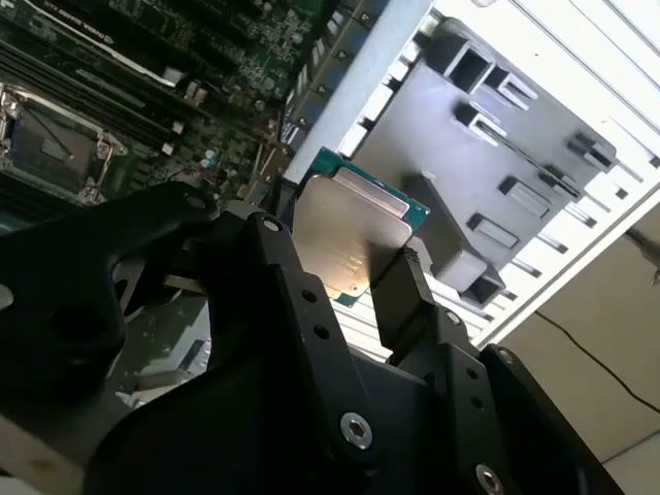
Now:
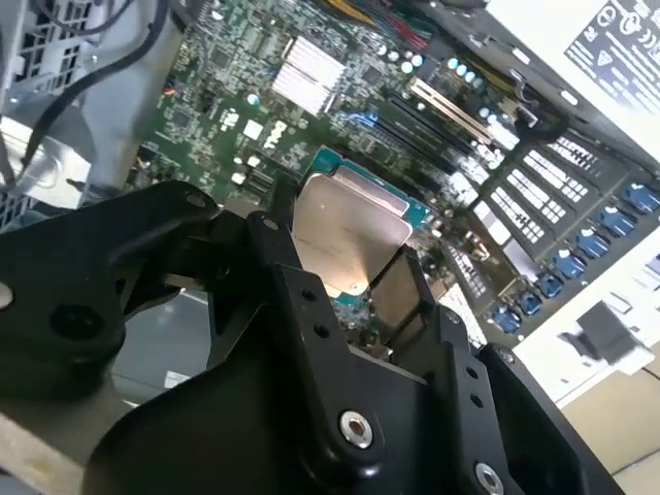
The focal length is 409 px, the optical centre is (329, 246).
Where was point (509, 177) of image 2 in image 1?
[313, 48]
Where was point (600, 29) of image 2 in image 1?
out of view
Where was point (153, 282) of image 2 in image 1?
on the gripper
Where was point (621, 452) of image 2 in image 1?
[600, 444]
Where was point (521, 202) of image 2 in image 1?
[310, 67]
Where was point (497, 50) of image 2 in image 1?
out of view
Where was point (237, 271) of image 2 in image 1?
on the gripper
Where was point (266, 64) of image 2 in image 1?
out of view
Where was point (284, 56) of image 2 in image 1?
out of view
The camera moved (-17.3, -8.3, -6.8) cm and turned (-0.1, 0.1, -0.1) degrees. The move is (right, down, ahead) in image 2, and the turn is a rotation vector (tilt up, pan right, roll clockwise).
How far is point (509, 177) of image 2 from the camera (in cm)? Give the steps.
In image 1: (313, 48)
Lens distortion: small
With the camera's turn undone = (313, 48) rotated by (0.1, -0.1, 0.1) degrees = (313, 47)
Parallax in x = 313 - 509 = -196 px
Pixels from centre = 313 - 329 = -16 px
Depth = (focal length * move right - pixels from centre * move ahead) / parallax = (409 * (-17.3) - (-16) * (-6.8)) / (-196) = (-7075.7 - 108.8) / (-196) = -7184.5 / (-196) = 36.7 cm
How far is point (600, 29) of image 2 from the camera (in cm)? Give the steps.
In image 1: out of view, so can't triangulate
Depth ~ 17.9 cm
